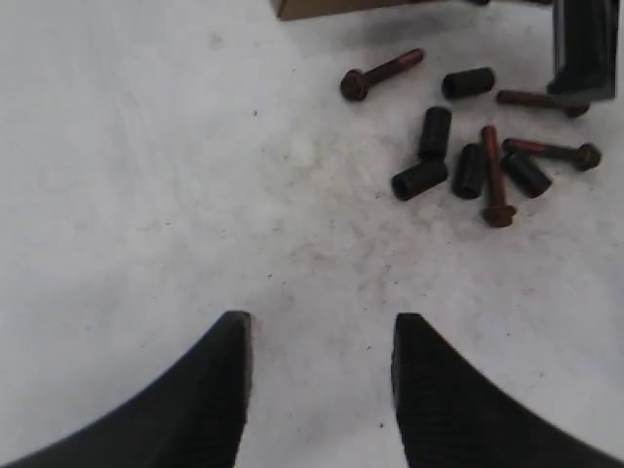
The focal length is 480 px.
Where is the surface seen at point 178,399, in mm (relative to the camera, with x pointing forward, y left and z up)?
(78, 22, -30)

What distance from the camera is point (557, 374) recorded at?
11.93 inches

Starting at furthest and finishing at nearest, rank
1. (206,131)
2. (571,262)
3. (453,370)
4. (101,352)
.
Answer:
(571,262) > (206,131) > (101,352) > (453,370)

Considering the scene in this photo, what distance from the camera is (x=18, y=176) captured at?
0.244 metres

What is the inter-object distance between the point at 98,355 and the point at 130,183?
8.9cm

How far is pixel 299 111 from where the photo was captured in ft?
1.009

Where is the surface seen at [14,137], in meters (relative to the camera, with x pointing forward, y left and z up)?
(0.250, 0.154, 0.039)

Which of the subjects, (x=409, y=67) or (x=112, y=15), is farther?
(x=409, y=67)

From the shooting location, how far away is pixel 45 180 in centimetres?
24.8

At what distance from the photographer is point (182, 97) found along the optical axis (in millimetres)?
286

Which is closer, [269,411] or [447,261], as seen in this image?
[269,411]

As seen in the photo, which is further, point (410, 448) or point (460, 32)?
point (460, 32)

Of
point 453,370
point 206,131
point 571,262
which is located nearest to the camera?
point 453,370

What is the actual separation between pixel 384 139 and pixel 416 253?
0.257ft

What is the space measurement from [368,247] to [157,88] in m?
0.156

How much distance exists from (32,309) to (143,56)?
0.504 ft

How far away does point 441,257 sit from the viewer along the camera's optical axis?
0.305m

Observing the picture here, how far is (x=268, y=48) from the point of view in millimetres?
316

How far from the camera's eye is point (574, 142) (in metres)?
0.373

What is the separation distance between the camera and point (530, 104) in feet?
1.191

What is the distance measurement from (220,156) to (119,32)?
0.096 m

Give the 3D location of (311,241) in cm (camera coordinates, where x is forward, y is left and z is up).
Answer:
(28.1, 0.1, -1.7)

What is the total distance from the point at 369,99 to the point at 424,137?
4.6 cm
